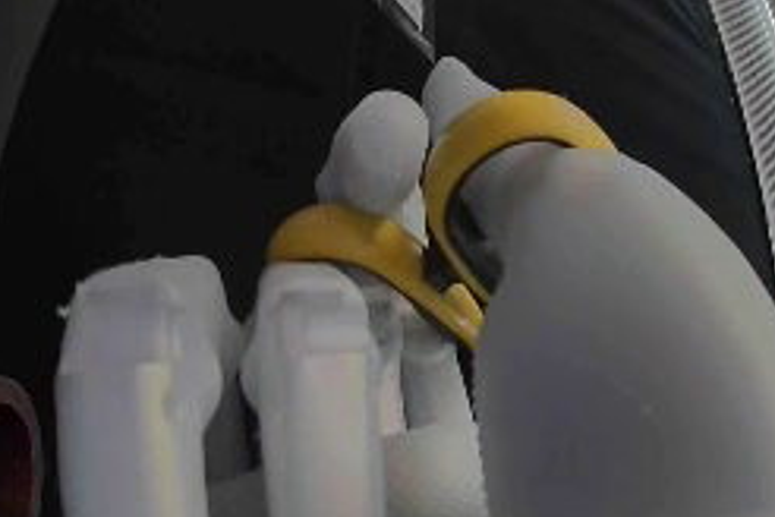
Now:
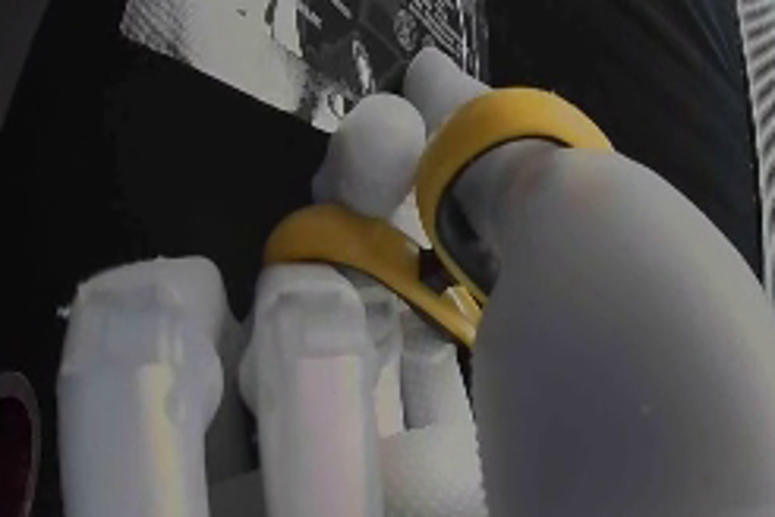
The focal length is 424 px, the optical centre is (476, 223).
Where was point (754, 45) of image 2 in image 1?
[725, 13]
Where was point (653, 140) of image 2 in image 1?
[639, 121]
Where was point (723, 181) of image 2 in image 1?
[713, 149]
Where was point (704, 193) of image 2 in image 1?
[697, 164]
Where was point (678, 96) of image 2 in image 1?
[658, 75]
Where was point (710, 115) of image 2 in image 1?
[691, 87]
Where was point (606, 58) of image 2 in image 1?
[581, 51]
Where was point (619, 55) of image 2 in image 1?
[593, 46]
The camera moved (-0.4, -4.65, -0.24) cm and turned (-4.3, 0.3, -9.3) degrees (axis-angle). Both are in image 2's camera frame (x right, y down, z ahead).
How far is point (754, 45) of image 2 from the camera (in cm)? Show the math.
In image 1: (725, 13)
Lens distortion: too large to triangulate
Estimated depth: about 131.9 cm
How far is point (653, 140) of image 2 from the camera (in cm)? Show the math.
In image 1: (639, 121)
Lens distortion: too large to triangulate
Estimated depth: about 102.6 cm
